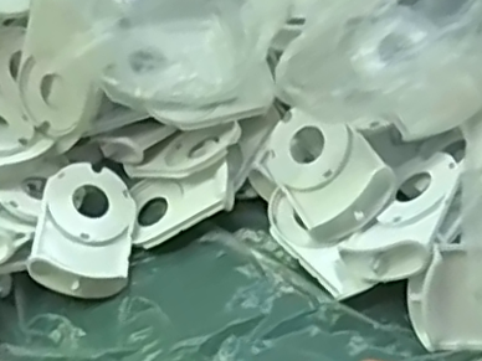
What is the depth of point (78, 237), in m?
0.45
